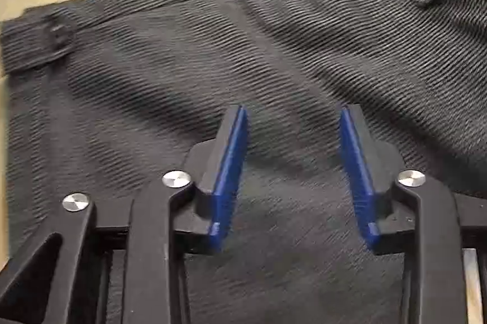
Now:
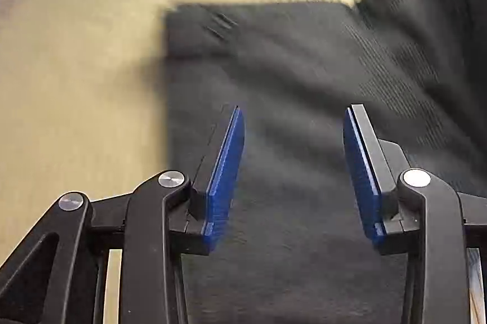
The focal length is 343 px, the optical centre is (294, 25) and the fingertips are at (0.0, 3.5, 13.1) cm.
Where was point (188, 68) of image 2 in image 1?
[28, 85]
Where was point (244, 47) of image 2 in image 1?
[78, 51]
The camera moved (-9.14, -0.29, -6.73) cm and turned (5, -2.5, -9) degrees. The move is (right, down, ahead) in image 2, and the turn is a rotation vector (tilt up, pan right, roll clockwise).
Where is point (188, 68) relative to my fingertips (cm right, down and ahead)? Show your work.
Same point in image 1: (28, 85)
Lens distortion: too large to triangulate
Estimated depth ≈ 24.3 cm
Right of the camera ≈ -7.8 cm
Down from the camera ≈ 3.2 cm
Offset = (right, down, depth) - fingertips = (-7.8, 3.2, 24.3) - (0.0, 3.5, 13.1) = (-7.8, -0.3, 11.2) cm
Between the fingers? no
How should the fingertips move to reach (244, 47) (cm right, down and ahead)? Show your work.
Same point in image 1: (78, 51)
Lens distortion: too large to triangulate
Estimated depth ≈ 25.5 cm
Right of the camera = (x - centre x) × depth / focal length = (244 - 294) × 25.5 / 343 = -3.7 cm
Down from the camera = (y - centre y) × depth / focal length = (47 - 25) × 25.5 / 343 = 1.6 cm
Offset = (right, down, depth) - fingertips = (-3.7, 1.6, 25.5) - (0.0, 3.5, 13.1) = (-3.7, -1.9, 12.4) cm
Between the fingers? no
